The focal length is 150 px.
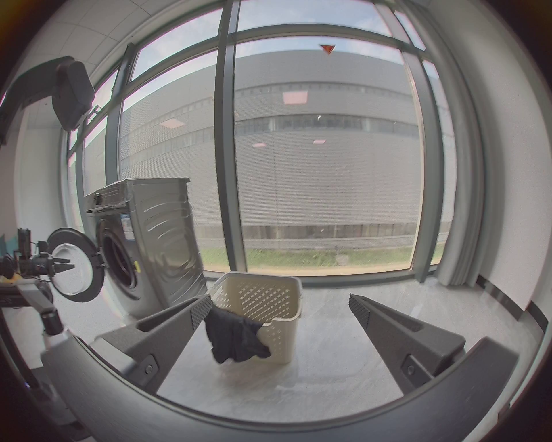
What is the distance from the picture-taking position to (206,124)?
0.916 meters

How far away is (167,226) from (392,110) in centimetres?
154.7

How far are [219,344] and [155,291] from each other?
365 millimetres

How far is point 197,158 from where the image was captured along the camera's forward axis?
989mm

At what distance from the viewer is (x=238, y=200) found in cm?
102.9

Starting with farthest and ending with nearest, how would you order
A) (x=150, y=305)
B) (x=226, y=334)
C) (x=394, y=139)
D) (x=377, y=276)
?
(x=377, y=276) > (x=394, y=139) > (x=150, y=305) > (x=226, y=334)

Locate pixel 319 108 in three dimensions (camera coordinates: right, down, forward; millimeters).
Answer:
(275, -710, 784)

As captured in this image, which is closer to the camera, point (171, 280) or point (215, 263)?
point (171, 280)

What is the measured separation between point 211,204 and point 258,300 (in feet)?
2.445

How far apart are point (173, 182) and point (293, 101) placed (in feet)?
2.818

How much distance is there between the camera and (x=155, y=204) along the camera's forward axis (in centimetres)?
54.8

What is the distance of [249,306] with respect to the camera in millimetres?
745

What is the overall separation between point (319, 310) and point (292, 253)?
1.454 ft

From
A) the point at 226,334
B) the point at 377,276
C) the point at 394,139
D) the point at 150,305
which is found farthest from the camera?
the point at 377,276

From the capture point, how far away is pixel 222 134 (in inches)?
31.71

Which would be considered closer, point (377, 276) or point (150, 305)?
point (150, 305)

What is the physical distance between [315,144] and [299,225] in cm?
54.4

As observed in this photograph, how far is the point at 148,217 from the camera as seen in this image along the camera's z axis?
509 millimetres

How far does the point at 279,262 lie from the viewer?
3.704 feet

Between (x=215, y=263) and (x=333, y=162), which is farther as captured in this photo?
(x=215, y=263)

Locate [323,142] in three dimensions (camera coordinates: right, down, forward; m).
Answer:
(0.300, -0.496, 0.851)

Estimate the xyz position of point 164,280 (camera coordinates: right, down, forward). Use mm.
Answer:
(-521, 278, 569)

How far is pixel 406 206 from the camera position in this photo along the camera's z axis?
0.889 meters
